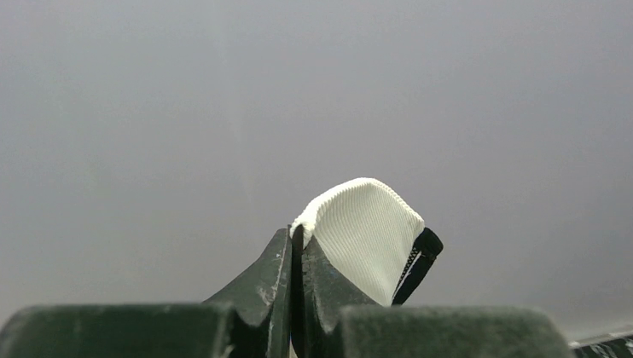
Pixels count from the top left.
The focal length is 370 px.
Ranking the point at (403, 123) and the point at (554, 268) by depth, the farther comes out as the point at (554, 268).
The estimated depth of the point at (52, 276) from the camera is 491 millimeters.
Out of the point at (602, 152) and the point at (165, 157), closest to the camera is the point at (165, 157).
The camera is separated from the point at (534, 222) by 619 millimeters.
